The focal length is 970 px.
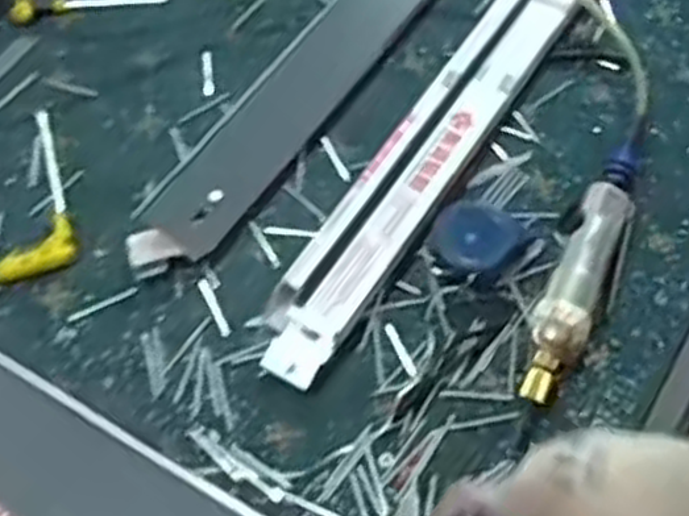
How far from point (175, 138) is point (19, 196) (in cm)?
13.1

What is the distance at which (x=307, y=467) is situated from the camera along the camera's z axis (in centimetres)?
69.5

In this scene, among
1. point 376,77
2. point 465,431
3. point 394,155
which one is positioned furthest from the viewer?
point 376,77

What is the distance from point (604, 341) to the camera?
2.317 feet

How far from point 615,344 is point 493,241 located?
0.12 meters

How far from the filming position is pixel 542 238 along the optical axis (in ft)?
2.48

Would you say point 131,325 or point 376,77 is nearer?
point 131,325

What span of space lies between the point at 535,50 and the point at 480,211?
0.18 m

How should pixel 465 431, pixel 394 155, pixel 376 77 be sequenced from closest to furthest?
pixel 465 431 < pixel 394 155 < pixel 376 77

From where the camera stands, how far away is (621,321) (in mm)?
712

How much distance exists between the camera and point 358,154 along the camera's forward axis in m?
0.82

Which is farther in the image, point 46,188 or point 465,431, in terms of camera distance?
point 46,188

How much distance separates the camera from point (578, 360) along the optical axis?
70.1 centimetres

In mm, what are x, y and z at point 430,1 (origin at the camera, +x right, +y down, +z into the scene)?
(80, -236, 874)

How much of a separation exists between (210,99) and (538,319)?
0.36 meters

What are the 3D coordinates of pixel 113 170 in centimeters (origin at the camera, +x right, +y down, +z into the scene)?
(-18.8, -7.5, 83.5)

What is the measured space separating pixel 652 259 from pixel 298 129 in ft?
1.02

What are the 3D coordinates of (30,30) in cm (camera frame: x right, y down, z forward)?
(-28.5, -21.2, 92.3)

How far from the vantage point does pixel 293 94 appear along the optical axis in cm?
82.2

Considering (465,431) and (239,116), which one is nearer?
(465,431)

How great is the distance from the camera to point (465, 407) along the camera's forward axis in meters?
0.70

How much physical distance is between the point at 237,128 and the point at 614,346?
34.7cm

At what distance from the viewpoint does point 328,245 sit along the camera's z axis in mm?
739
